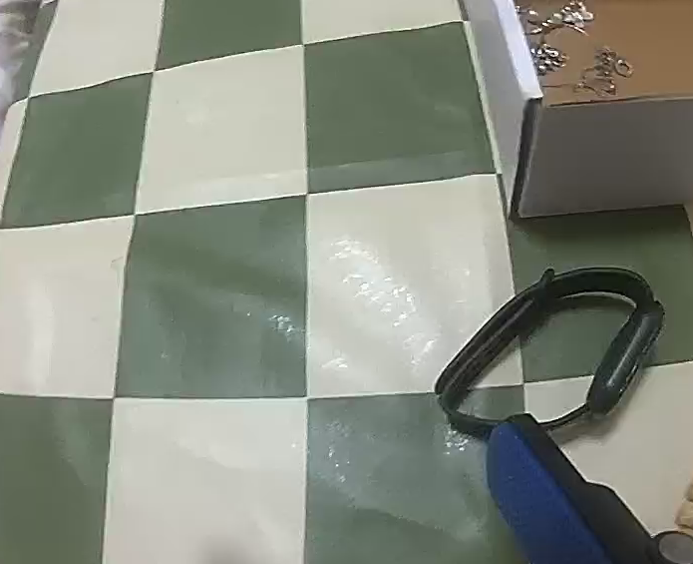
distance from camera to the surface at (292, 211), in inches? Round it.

9 inches

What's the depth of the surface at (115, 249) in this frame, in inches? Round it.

10 inches

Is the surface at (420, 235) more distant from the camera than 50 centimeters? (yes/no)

no

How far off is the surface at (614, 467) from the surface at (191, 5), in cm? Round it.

29 centimeters

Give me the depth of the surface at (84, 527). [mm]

206 millimeters

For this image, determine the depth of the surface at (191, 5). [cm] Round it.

29 centimeters

